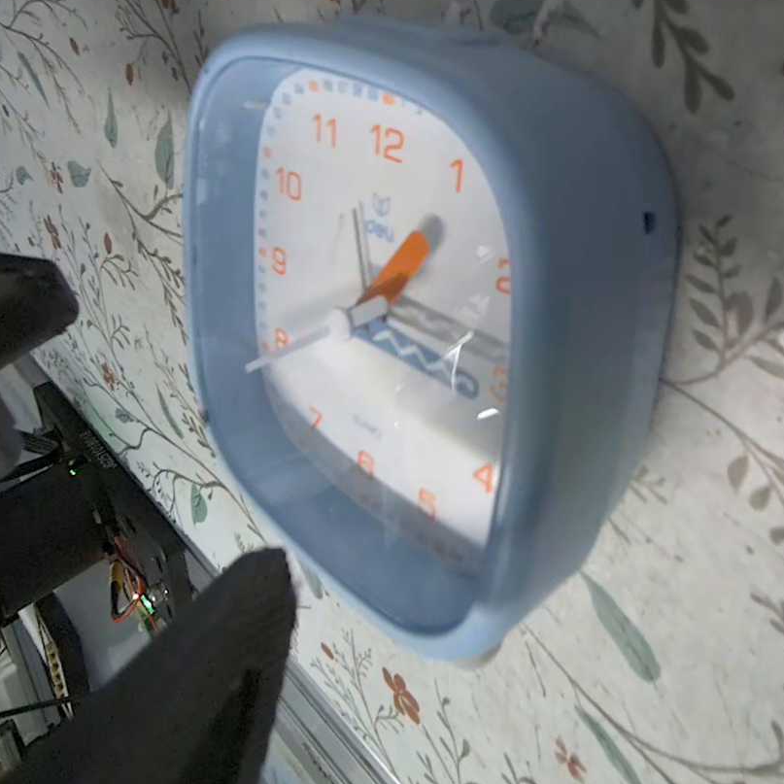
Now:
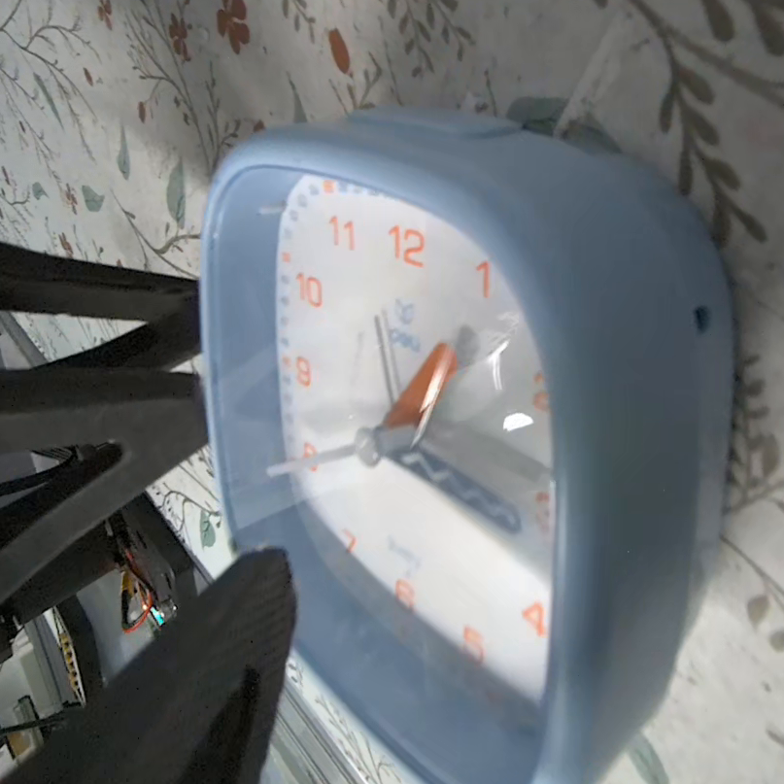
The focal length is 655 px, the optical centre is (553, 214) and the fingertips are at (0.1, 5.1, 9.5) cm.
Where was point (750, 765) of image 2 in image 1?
[735, 634]
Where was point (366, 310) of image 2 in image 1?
[344, 203]
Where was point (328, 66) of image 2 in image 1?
out of view
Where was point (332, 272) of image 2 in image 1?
[313, 167]
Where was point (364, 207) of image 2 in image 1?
[348, 106]
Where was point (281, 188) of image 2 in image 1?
[266, 84]
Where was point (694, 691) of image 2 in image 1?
[680, 569]
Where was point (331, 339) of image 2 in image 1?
[309, 231]
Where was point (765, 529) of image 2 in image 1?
[741, 389]
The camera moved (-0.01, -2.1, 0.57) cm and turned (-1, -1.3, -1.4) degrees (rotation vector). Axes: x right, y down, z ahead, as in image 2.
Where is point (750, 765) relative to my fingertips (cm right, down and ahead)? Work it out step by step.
Match in image 1: (735, 634)
Lens distortion: small
Without the rotation = (735, 634) rotated by (1, 1.3, 1.4) degrees = (739, 625)
Disparity in y = 625 - 765 = -140 px
Pixels from centre = 625 - 214 = 411 px
Depth = (focal length * move down - pixels from centre * move ahead) / disparity = (655 * (-2.1) - 411 * 0.57) / (-140) = (-1375.5 - 234.27) / (-140) = -1609.77 / (-140) = 11.5 cm
Right of the camera ≈ 3.5 cm
Down from the camera ≈ 9.0 cm
From the fingertips = (right, down, depth) - fingertips = (3.5, 9.0, 11.5) - (0.1, 5.1, 9.5) = (3.4, 3.9, 2.0) cm
Between the fingers? no
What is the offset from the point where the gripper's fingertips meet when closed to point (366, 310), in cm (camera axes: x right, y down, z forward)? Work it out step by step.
Match in image 1: (344, 203)
Lens distortion: small
Without the rotation = (344, 203) rotated by (1, 1.3, 1.4) degrees = (361, 187)
Disparity in y = 187 - 310 = -123 px
Pixels from centre = 187 - 214 = -27 px
Depth = (focal length * move down - pixels from centre * move ahead) / disparity = (655 * (-2.1) - (-27) * 0.57) / (-123) = (-1375.5 - (-15.39)) / (-123) = -1360.11 / (-123) = 11.1 cm
Right of the camera = (x - centre x) * depth / focal length = (366 - 553) * 11.1 / 655 = -3.2 cm
Down from the camera = (y - centre y) * depth / focal length = (310 - 214) * 11.1 / 655 = 1.6 cm
From the fingertips = (right, down, depth) - fingertips = (-3.2, 1.6, 11.1) - (0.1, 5.1, 9.5) = (-3.3, -3.5, 1.6) cm
Between the fingers? no
